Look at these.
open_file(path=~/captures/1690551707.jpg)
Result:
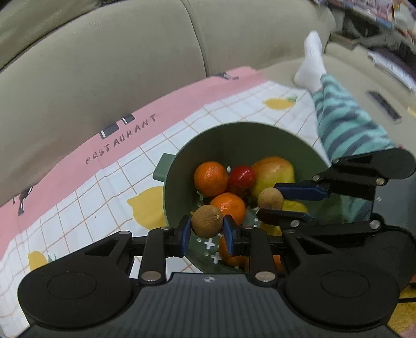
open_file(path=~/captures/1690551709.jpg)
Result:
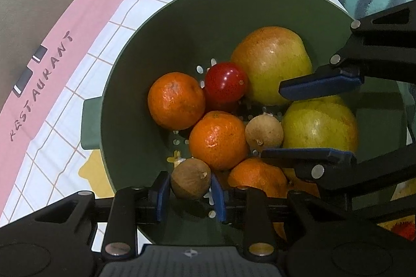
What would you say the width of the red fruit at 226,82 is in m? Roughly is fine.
0.03 metres
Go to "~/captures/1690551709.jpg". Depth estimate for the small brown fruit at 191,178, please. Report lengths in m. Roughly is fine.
0.15 metres
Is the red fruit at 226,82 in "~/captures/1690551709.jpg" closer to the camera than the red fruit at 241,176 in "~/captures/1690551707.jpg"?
Yes
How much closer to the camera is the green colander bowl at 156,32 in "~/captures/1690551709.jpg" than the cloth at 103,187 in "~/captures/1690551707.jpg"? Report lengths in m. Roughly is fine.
0.11 metres
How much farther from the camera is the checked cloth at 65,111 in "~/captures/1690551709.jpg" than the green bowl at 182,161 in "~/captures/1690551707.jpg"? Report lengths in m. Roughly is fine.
0.04 metres
